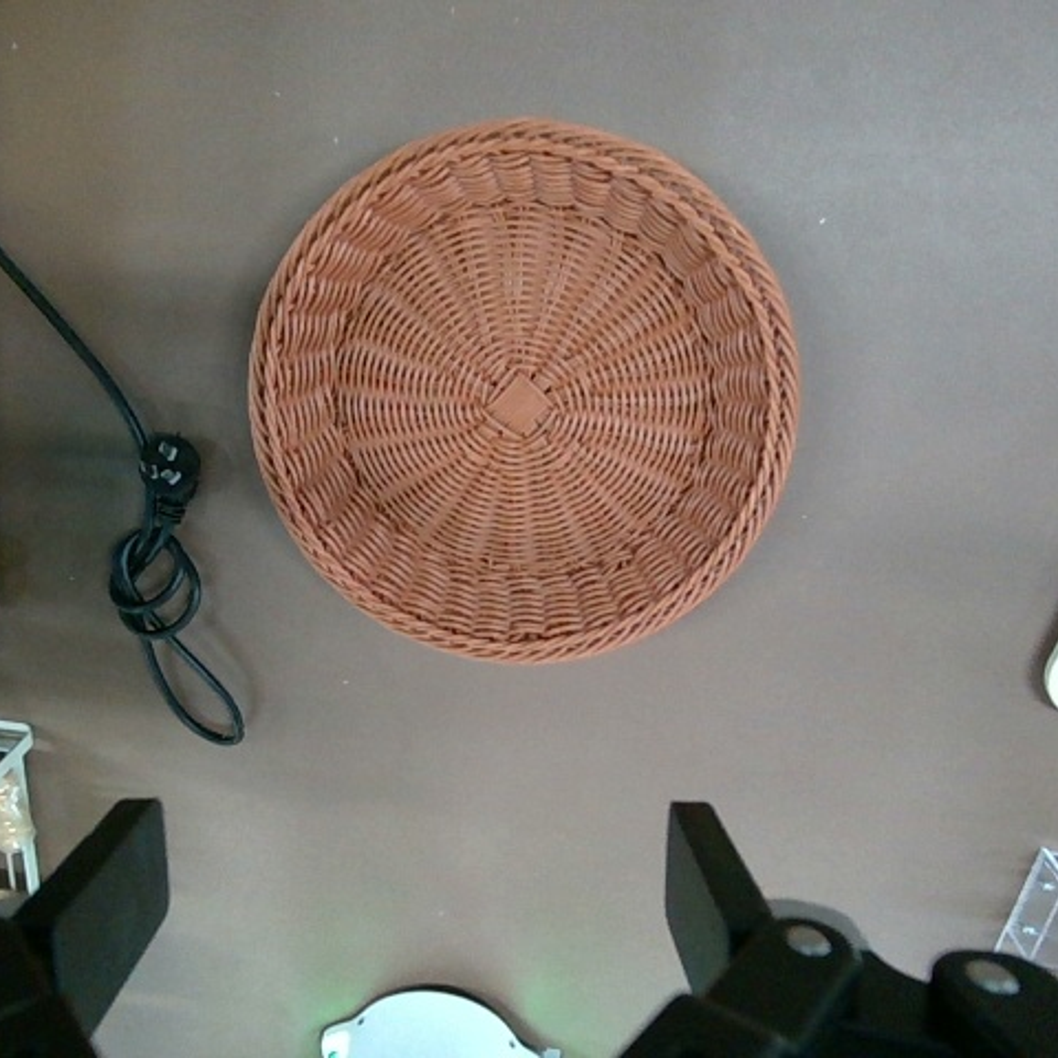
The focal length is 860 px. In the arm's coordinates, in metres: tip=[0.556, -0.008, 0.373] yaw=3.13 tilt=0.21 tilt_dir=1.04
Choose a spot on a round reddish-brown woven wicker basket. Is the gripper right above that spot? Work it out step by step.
Round reddish-brown woven wicker basket: pixel (527, 362)
Where the gripper would land: (524, 420)
Gap right in the image ≈ 0.002 m
Gap up in the image ≈ 0.034 m
Image right, in the arm's axes = (cos(yaw), sin(yaw)) = (cos(3.13), sin(3.13)) = (-1.000, 0.012)
Image up, in the arm's axes = (-sin(yaw), cos(yaw)) = (-0.012, -1.000)
Move = gap right × image right + gap up × image up = 0.002 × (-1.000, 0.012) + 0.034 × (-0.012, -1.000) = (-0.002, -0.034) m
Target = tip + move = (0.556, -0.008) + (-0.002, -0.034) = (0.554, -0.042) m
Length of the move = √((-0.002)² + (-0.034)²) = 0.034 m
Lined up (within 0.02 m)? 0.034 ≥ 0.02, so no
